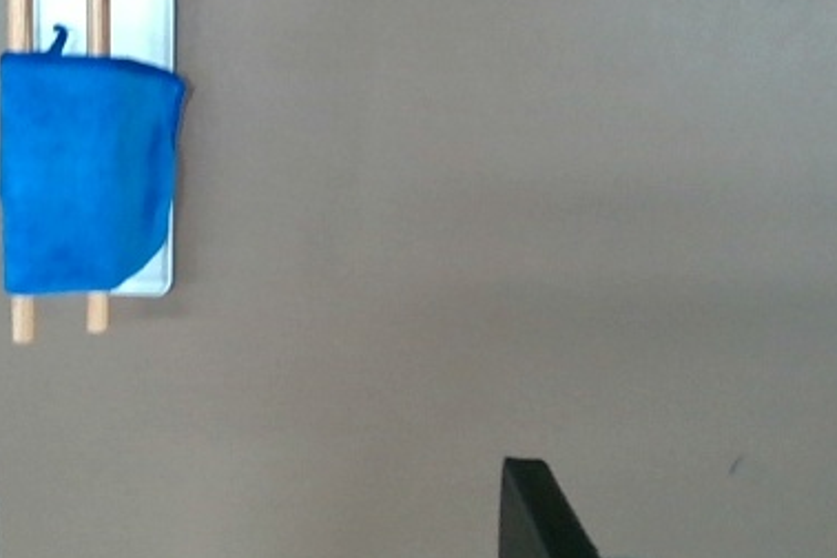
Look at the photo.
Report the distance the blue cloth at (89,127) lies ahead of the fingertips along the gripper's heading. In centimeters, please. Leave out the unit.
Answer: 38.5
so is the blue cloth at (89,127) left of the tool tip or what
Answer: yes
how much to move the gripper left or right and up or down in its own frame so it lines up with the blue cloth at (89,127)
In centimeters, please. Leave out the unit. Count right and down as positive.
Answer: -12.4, -6.6
